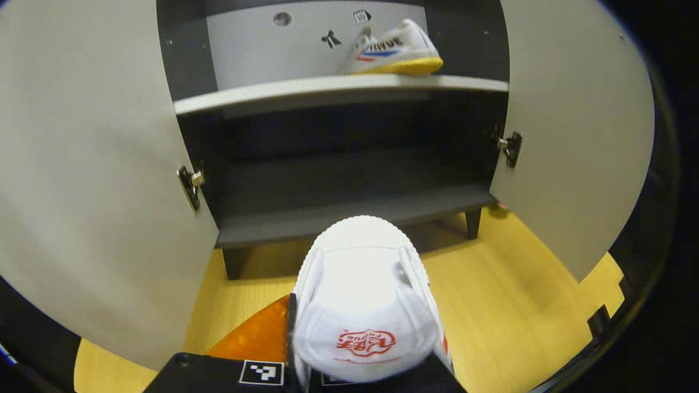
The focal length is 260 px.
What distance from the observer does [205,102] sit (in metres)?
0.206

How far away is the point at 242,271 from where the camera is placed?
0.385 m

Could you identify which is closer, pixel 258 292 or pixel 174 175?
pixel 174 175

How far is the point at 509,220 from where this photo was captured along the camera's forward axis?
18.31 inches

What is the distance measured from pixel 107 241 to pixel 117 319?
0.062 metres

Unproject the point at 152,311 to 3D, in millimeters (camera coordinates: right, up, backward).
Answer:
(-150, -108, -134)

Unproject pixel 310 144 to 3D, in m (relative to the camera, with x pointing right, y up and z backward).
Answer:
(-0.078, 0.120, -0.497)

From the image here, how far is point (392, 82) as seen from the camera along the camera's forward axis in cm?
24.2

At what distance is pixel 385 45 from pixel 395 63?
0.037m

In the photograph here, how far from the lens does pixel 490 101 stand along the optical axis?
333 mm

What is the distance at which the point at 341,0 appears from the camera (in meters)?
0.362

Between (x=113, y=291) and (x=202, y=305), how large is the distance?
26.4 cm

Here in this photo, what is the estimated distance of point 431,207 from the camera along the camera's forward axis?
33.8 cm

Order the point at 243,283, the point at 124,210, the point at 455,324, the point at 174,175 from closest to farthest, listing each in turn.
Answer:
the point at 124,210
the point at 174,175
the point at 455,324
the point at 243,283

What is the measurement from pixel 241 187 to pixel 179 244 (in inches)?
7.89

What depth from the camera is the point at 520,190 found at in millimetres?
315

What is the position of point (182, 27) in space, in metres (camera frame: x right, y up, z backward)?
(-0.231, 0.284, -0.226)

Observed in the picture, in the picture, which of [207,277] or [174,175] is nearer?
[174,175]

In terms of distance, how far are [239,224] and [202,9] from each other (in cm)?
47.2

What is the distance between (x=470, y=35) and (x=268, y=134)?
1.473 ft

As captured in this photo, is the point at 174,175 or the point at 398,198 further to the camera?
the point at 398,198

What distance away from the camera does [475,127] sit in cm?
39.0

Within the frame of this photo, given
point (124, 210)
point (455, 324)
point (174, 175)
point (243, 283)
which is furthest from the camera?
point (243, 283)
